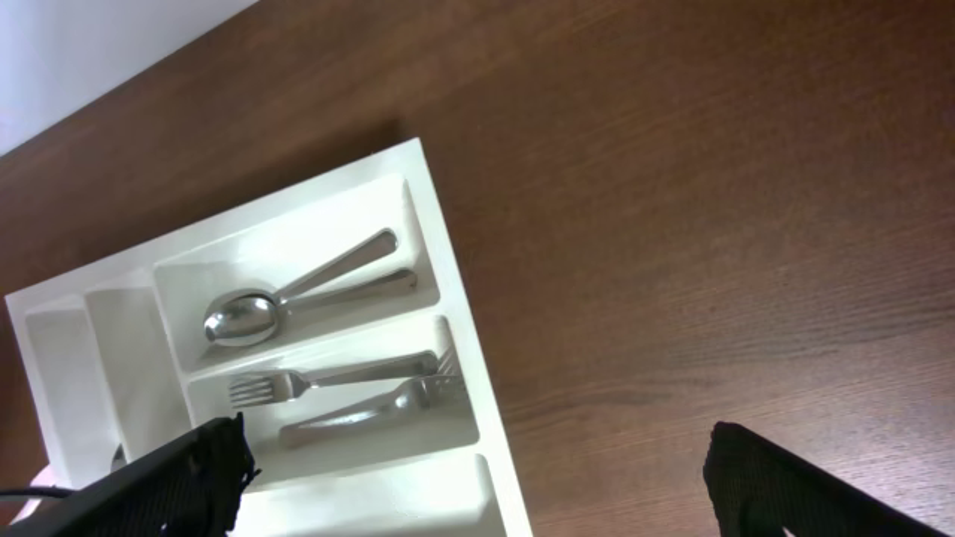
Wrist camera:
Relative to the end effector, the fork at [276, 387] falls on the left.
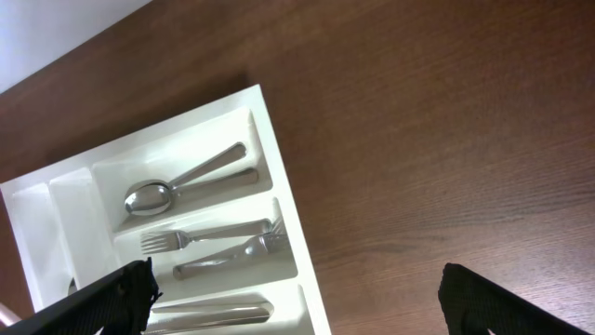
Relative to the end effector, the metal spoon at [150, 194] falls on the left.
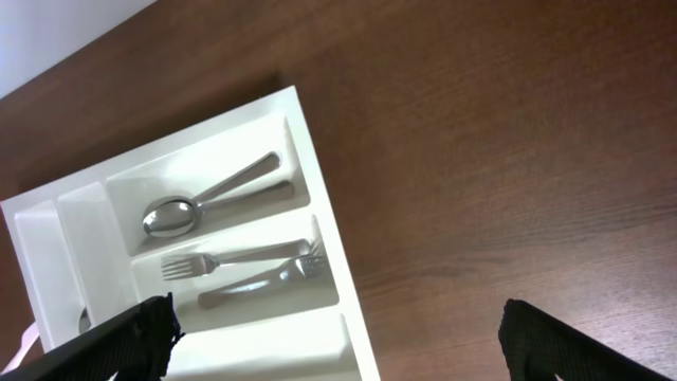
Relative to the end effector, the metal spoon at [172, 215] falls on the left.
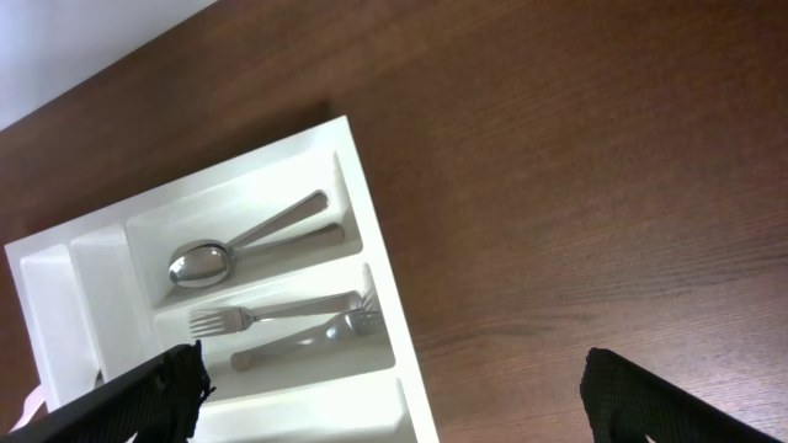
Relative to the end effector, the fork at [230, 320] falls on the left.
